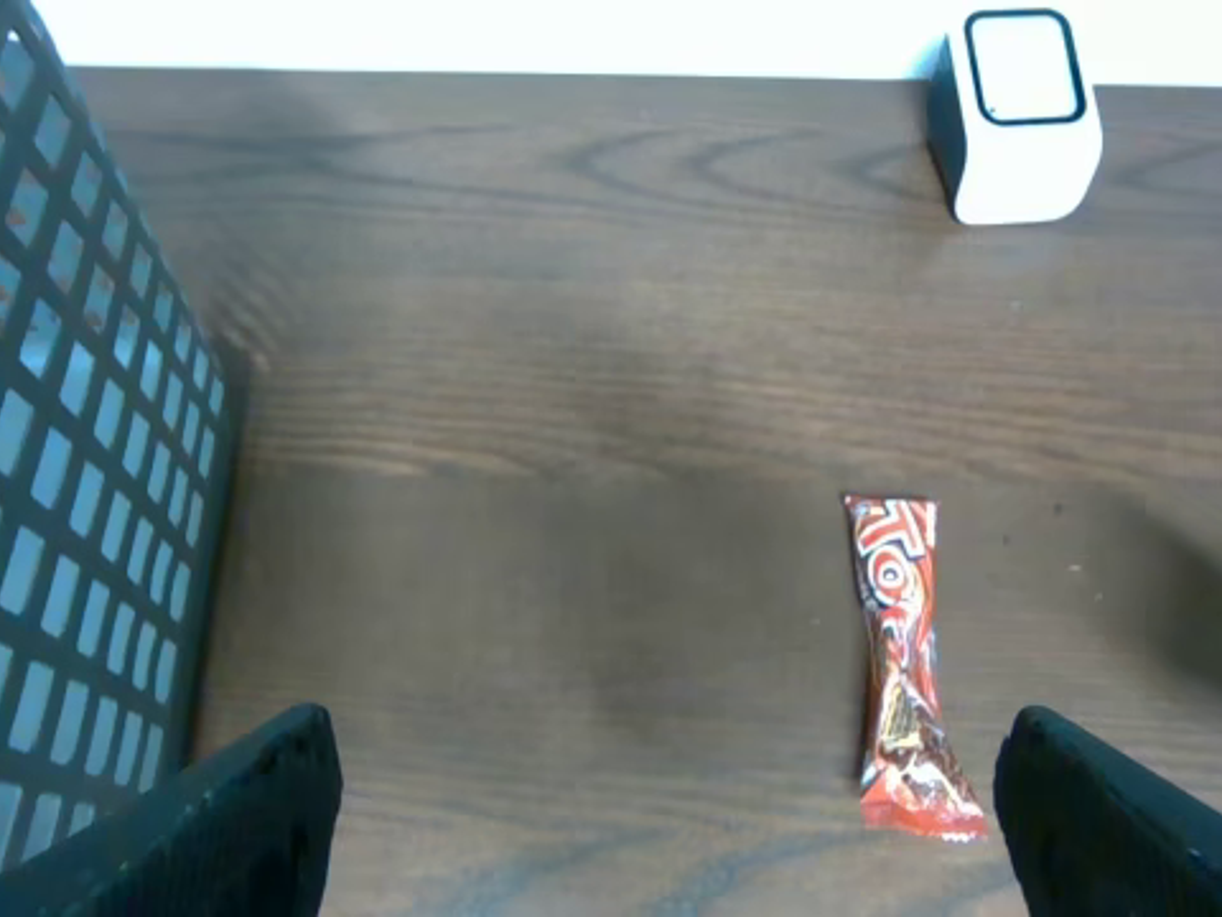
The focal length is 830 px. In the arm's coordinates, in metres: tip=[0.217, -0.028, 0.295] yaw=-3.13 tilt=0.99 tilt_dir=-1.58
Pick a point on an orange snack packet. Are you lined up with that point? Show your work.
Orange snack packet: pixel (920, 801)
Spot straight below the gripper: (637, 893)
Gap right in the picture ≈ 0.120 m
Gap up in the picture ≈ 0.034 m
Picture right, in the arm's axes = (cos(yaw), sin(yaw)) = (cos(-3.13), sin(-3.13)) = (-1.000, -0.012)
Picture up, in the arm's axes = (-sin(yaw), cos(yaw)) = (0.012, -1.000)
Move = gap right × picture right + gap up × picture up = 0.120 × (-1.000, -0.012) + 0.034 × (0.012, -1.000) = (-0.120, -0.035) m
New position = tip + move = (0.217, -0.028) + (-0.120, -0.035) = (0.097, -0.063) m
Distance to move = √((-0.120)² + (-0.035)²) = 0.125 m
Lined up (within 0.02 m)? 0.125 ≥ 0.02, so no
